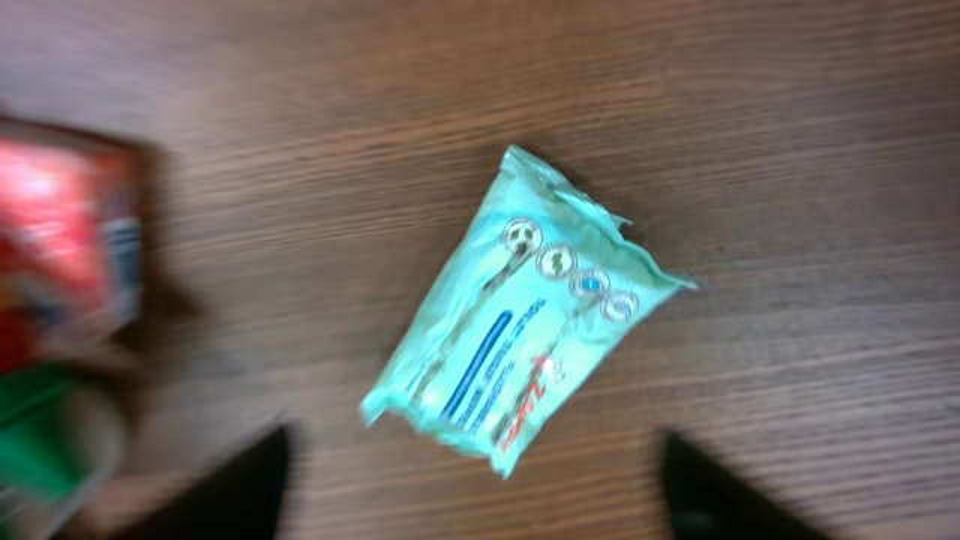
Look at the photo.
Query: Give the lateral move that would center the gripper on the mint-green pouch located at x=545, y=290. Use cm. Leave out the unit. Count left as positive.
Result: -2.4
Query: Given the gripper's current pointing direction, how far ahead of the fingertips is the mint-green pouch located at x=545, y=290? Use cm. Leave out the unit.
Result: 8.0
